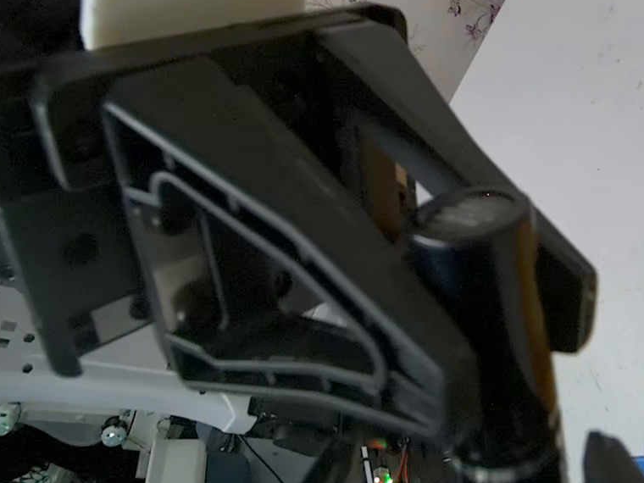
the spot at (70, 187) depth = 12.4 centimetres
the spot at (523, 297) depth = 8.0 centimetres
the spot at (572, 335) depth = 10.6 centimetres
